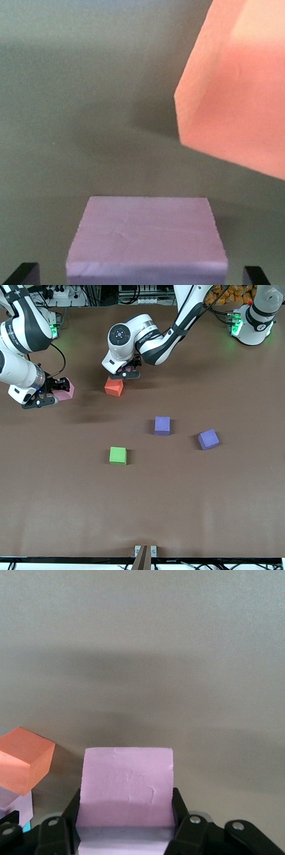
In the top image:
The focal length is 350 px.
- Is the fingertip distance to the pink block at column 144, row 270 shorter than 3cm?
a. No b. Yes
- a. No
